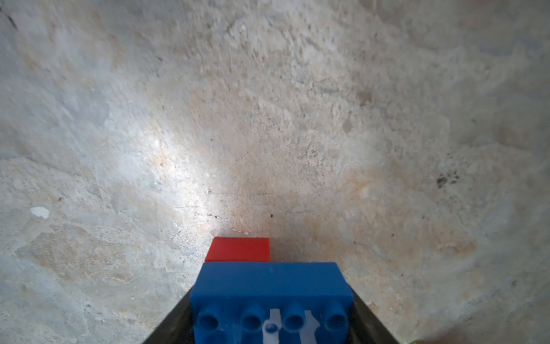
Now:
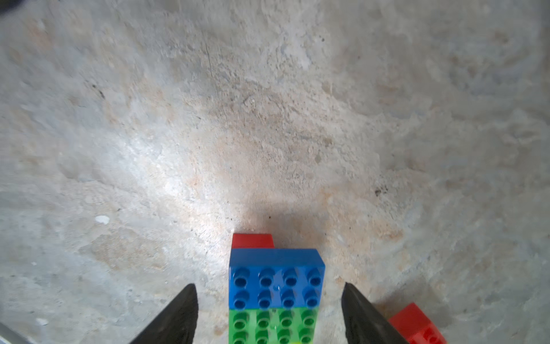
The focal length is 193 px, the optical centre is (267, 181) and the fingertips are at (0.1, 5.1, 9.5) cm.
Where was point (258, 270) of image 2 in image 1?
[240, 302]
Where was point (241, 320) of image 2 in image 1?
out of view
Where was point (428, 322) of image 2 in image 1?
out of view
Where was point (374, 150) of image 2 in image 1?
[442, 111]
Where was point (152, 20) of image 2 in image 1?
out of view
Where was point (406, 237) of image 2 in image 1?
[481, 251]
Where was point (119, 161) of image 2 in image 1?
[50, 128]
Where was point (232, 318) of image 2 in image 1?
out of view
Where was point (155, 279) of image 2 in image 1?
[119, 294]
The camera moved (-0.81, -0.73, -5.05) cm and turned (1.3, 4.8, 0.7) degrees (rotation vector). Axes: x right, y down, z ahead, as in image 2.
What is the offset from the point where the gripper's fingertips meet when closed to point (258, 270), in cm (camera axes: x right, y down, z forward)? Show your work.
Match in image 1: (240, 302)
Lens distortion: small
Without the rotation = (240, 302) rotated by (-1.3, -4.8, -0.7) degrees = (224, 311)
Disparity in y = 311 - 270 = 41 px
Pixels from centre = 311 - 181 = 130 px
Depth = (focal length * move down - pixels from centre * move ahead) / disparity = (193 * (-0.73) - 130 * (-5.05)) / 41 = (-140.89 - (-656.5)) / 41 = 515.61 / 41 = 12.6 cm
Right of the camera ~ -0.5 cm
Down from the camera ~ 5.4 cm
Offset = (right, down, depth) - fingertips = (-0.5, 5.4, 12.6) - (0.1, 5.1, 9.5) = (-0.6, 0.3, 3.1) cm
If I closed now, would that point be between the fingertips? no
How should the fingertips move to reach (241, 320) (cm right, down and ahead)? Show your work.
Match in image 1: out of view, so can't triangulate
Estimated depth ~ 12.8 cm
Right of the camera ~ -1.7 cm
Down from the camera ~ 8.6 cm
Offset = (right, down, depth) - fingertips = (-1.7, 8.6, 12.8) - (0.1, 5.1, 9.5) = (-1.8, 3.5, 3.3) cm
If I closed now, would that point be between the fingertips? no
